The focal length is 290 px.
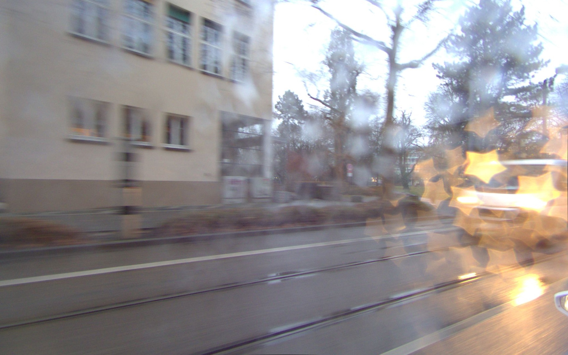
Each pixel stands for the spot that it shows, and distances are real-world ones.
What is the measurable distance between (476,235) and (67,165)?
13693 millimetres

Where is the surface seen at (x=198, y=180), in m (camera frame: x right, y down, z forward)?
(-4.30, 0.02, 14.30)

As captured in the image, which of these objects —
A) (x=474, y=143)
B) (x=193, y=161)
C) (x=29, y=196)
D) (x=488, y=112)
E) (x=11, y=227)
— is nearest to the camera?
(x=11, y=227)

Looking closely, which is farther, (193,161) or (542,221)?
(193,161)

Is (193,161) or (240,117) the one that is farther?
(240,117)

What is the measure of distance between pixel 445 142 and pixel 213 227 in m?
32.2

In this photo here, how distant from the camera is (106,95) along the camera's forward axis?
38.0ft

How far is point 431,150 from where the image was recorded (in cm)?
3369

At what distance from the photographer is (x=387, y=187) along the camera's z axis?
1164cm

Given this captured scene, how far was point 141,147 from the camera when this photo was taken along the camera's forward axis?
1250 cm

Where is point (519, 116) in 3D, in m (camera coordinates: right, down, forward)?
(24.81, -6.41, 30.93)

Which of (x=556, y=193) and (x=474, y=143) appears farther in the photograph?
(x=474, y=143)

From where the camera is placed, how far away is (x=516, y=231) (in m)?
7.36

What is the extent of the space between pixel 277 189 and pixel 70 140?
390 inches

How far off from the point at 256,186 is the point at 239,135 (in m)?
4.96

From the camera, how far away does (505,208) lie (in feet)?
24.7

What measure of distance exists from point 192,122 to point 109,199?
4860 mm

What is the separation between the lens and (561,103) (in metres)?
24.9

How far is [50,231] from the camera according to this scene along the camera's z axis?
6073 millimetres

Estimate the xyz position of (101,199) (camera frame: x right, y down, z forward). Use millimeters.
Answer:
(-7310, 756, 11537)

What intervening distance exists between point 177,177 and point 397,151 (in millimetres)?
9763

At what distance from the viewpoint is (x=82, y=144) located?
11.1 metres

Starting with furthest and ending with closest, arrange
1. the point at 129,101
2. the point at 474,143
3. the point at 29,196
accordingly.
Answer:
1. the point at 474,143
2. the point at 129,101
3. the point at 29,196
